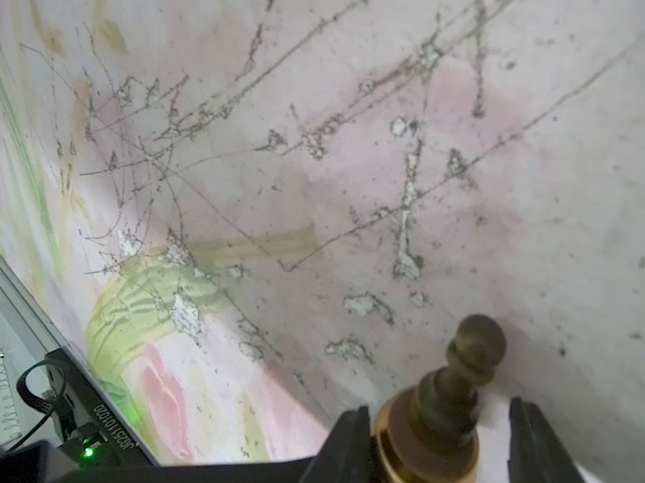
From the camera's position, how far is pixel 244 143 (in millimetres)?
147

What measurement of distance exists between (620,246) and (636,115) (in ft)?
0.072

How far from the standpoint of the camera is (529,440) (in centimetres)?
7.9

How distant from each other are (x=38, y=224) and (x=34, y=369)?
120 mm

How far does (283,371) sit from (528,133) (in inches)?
4.93

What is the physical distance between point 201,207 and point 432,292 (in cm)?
10.4

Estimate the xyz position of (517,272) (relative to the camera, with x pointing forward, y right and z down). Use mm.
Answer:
(87, 41, 6)

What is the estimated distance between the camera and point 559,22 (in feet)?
0.212

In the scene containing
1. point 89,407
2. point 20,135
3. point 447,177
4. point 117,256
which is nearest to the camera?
point 447,177

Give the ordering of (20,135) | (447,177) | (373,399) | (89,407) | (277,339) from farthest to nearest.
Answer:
(89,407)
(20,135)
(277,339)
(373,399)
(447,177)

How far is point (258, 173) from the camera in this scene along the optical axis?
0.479 ft

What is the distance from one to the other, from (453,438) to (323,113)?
0.079 meters

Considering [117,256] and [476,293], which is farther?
[117,256]

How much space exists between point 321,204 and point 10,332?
19.45 inches

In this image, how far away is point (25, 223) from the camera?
1.245 ft

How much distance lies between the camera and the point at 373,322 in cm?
12.8

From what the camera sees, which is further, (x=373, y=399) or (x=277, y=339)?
(x=277, y=339)

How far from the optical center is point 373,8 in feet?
0.306

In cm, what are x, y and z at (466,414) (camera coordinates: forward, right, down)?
(9.6, 3.2, 3.5)

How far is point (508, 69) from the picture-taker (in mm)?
74

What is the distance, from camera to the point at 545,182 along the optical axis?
0.076 metres

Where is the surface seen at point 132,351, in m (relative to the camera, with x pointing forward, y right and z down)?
(0.291, -0.100, 0.055)

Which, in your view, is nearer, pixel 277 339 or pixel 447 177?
pixel 447 177
